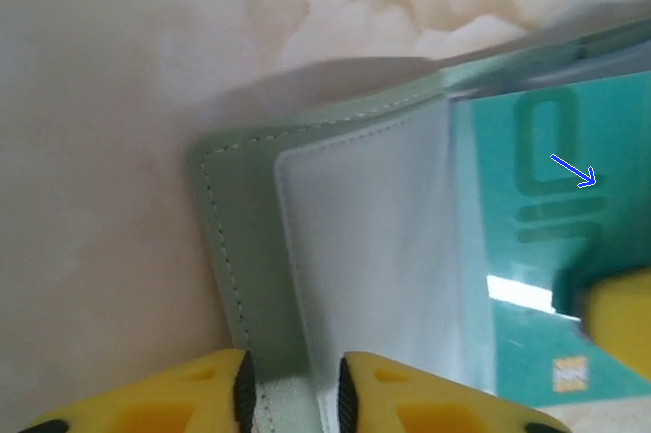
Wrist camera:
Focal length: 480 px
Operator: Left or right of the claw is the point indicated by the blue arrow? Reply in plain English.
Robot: It's right for the point indicated by the blue arrow.
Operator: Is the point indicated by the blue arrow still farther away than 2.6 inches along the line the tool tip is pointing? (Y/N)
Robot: N
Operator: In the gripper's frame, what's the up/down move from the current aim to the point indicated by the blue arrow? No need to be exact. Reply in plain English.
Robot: Shift 1 inch up to line up.
